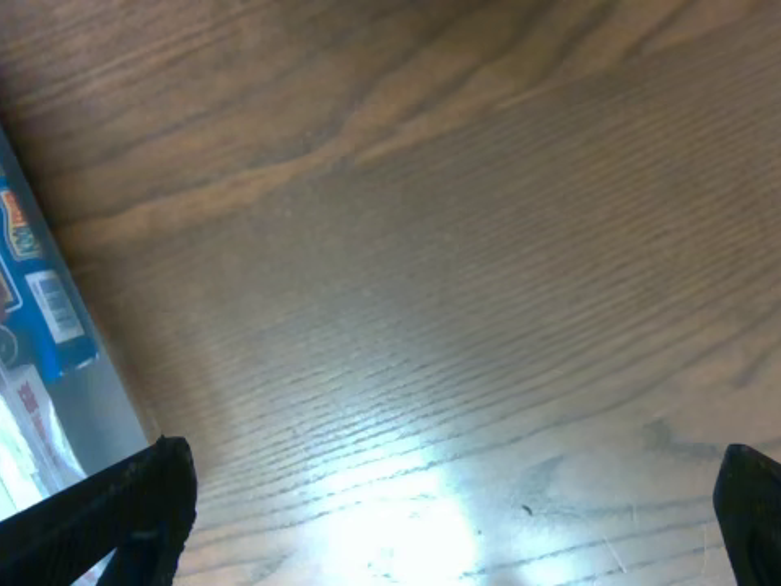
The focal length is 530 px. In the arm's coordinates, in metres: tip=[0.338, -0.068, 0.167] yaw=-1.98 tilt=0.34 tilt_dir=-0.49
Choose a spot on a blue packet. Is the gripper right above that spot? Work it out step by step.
Blue packet: at (41, 334)
Going straight down, the gripper lands at: (445, 325)
Gap right in the picture ≈ -0.185 m
Gap up in the picture ≈ 0.000 m
Picture right, in the arm's axes = (cos(yaw), sin(yaw)) = (cos(-1.98), sin(-1.98)) = (-0.398, -0.917)
Picture up, in the arm's axes = (-sin(yaw), cos(yaw)) = (0.917, -0.398)
Move = gap right · picture right + gap up · picture up = -0.185 · (-0.398, -0.917) + 0.000 · (0.917, -0.398) = (0.074, 0.170) m
Goal = tip + move = (0.338, -0.068) + (0.074, 0.170) = (0.412, 0.102) m
Length of the move = √(0.074² + 0.170²) = 0.185 m
Lined up (within 0.02 m)? 0.185 ≥ 0.02, so no
